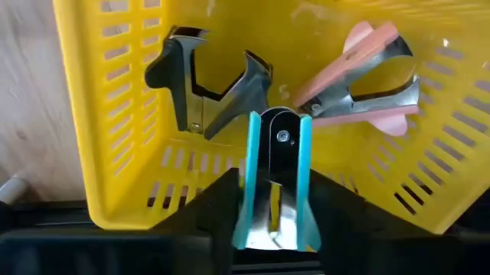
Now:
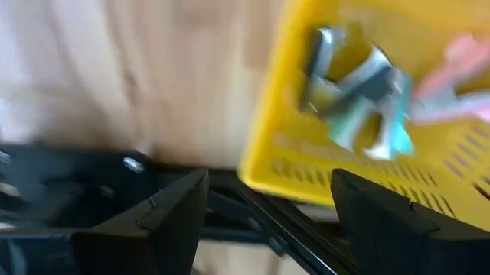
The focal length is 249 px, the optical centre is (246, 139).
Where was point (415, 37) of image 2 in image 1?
[307, 38]
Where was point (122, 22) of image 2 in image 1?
out of view
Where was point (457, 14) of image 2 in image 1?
[346, 10]
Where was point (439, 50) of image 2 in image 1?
[337, 52]
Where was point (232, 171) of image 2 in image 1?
hidden
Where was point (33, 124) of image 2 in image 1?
out of view
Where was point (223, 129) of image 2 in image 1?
hidden
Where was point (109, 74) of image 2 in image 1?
out of view
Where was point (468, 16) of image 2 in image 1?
[358, 12]
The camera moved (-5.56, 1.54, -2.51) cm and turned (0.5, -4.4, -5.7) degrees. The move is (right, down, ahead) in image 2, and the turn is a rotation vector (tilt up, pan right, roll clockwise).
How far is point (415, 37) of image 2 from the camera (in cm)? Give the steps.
Same point in image 1: (307, 38)
Lens distortion: small
Corrected for the turn = (307, 38) rotated by (-0.5, 4.4, 5.7) degrees = (337, 46)
Shift in x = 337 - 415 = -78 px
Pixels from centre = 337 - 246 = 91 px
Depth = (focal length * move right - pixels from centre * move ahead) / shift = (249 * (-5.56) - 91 * (-2.51)) / (-78) = (-1384.44 - (-228.41)) / (-78) = -1156.03 / (-78) = 14.8 cm
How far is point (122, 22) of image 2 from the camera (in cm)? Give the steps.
Same point in image 1: out of view, so can't triangulate
Depth by eye ~ 15.4 cm
